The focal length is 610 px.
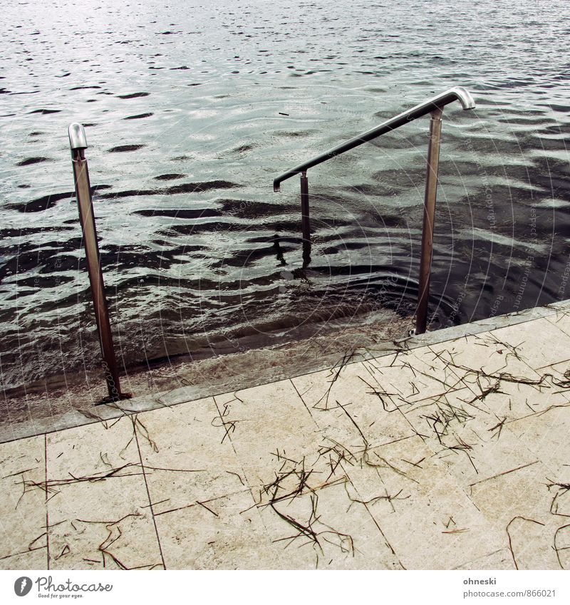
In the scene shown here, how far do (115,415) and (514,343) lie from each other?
1550 mm

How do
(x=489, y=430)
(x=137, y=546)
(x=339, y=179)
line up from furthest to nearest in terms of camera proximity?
(x=339, y=179) → (x=489, y=430) → (x=137, y=546)

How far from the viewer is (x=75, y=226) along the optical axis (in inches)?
191

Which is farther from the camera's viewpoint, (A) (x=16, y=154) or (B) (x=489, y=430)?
(A) (x=16, y=154)

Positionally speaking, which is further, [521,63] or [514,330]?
[521,63]

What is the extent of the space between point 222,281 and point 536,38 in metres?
9.94

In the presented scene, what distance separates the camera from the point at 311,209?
5113 mm

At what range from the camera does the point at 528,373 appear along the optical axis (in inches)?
88.9

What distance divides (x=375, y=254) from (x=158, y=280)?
1527mm

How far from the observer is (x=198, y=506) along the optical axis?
5.81 ft

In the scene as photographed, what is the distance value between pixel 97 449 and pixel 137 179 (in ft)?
13.5

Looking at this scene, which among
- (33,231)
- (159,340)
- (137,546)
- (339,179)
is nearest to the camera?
(137,546)

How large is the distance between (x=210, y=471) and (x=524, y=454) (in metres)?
0.99

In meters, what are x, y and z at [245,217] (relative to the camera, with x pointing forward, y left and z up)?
(4.92, 0.32, 0.69)

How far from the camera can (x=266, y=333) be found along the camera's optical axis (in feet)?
11.2

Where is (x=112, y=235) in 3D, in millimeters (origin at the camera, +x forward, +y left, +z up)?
(4707, 1335, 520)

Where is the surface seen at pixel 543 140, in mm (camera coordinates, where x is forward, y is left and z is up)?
(6102, -2597, 1626)

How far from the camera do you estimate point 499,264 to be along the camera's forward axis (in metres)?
4.05

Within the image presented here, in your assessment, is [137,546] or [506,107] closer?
[137,546]

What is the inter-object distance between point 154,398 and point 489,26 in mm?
13084

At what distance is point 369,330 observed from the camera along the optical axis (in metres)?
3.01

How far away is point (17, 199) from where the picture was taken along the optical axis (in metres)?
5.29

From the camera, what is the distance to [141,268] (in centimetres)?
425
